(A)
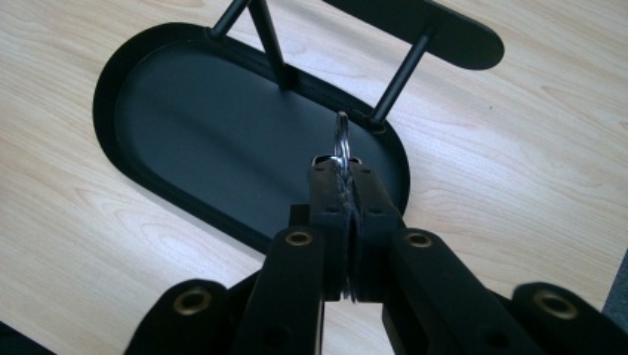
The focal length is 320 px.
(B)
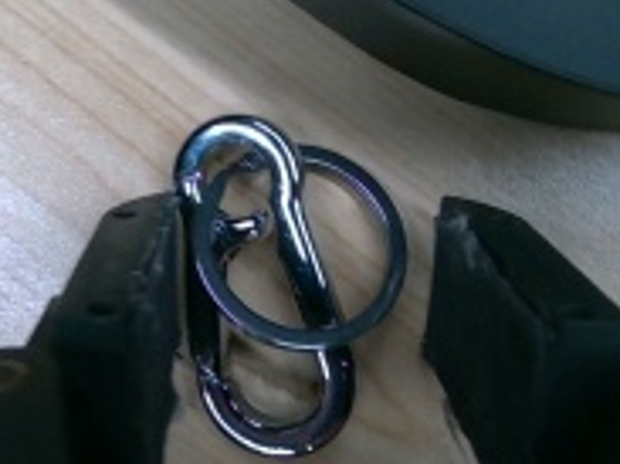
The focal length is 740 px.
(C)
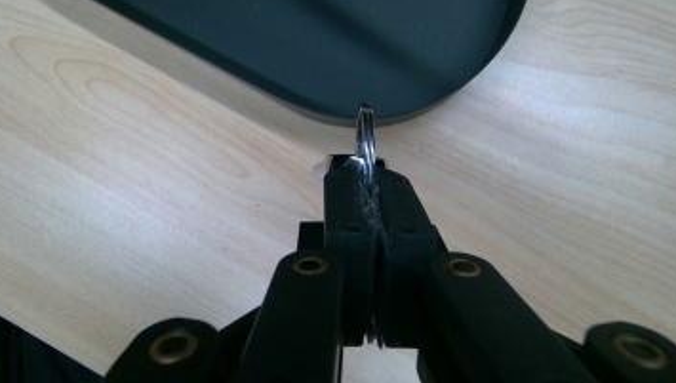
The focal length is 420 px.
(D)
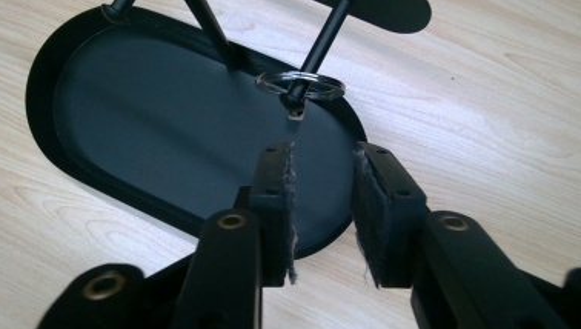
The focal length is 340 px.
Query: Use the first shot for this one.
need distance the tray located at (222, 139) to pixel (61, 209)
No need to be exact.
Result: ~173 millimeters
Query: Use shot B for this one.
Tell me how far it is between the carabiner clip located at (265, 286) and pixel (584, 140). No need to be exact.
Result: ~51 millimeters
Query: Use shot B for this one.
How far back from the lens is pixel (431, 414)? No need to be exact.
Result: ~113 millimeters
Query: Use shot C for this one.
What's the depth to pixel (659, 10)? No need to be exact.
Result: ~210 millimeters
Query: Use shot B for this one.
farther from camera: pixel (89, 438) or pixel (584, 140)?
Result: pixel (584, 140)
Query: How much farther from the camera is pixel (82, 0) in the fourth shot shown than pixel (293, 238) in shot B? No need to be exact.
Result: 220 millimeters
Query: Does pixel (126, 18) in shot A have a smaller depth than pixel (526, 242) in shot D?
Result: no
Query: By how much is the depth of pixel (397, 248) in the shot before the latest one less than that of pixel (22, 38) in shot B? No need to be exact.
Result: 26 millimeters
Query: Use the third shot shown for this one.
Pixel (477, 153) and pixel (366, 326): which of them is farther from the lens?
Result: pixel (477, 153)
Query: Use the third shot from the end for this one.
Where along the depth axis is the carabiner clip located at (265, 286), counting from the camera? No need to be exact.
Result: ~109 millimeters
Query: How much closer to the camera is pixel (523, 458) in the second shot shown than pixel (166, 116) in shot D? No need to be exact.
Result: 226 millimeters
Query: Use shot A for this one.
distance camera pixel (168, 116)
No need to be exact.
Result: ~313 millimeters
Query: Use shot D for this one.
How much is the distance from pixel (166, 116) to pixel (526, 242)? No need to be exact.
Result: ~327 millimeters
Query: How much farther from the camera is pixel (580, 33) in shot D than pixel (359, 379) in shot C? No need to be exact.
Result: 69 millimeters
